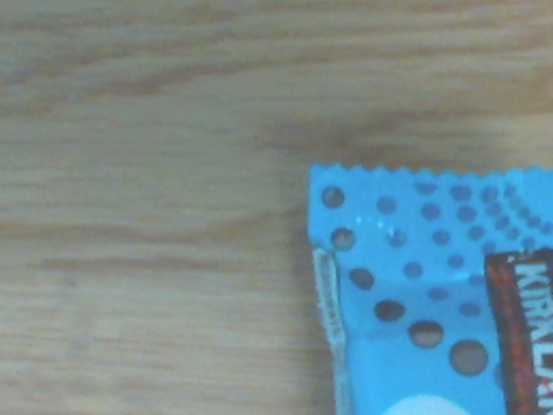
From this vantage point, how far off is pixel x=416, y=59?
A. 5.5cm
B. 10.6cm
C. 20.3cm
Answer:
C.
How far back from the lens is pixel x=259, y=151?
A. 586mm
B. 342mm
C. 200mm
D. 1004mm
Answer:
C.
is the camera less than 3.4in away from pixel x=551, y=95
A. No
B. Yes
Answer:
A.
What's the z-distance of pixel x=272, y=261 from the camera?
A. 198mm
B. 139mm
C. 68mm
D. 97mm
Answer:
A.
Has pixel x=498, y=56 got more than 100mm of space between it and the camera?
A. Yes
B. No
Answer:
A.
